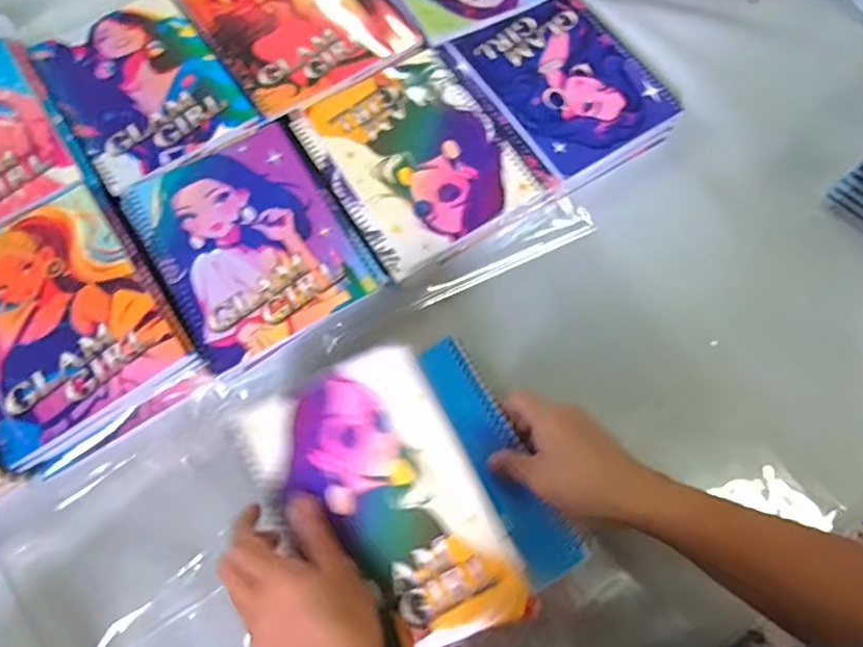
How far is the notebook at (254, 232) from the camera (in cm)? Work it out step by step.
Endpoints: (201, 156), (297, 335)
Actual size ≈ 17.5 cm
Apparent size = √((297 - 201)² + (335 - 156)²) = 203 px
Focal length ≈ 590 px
Depth = focal length · actual size / apparent size = 590 · 17.5 / 203 = 50.9 cm
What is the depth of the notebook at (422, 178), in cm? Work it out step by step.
Endpoints: (367, 76), (476, 234)
Actual size ≈ 17.8 cm
Apparent size = √((476 - 367)² + (234 - 76)²) = 192 px
Depth = focal length · actual size / apparent size = 590 · 17.8 / 192 = 54.7 cm
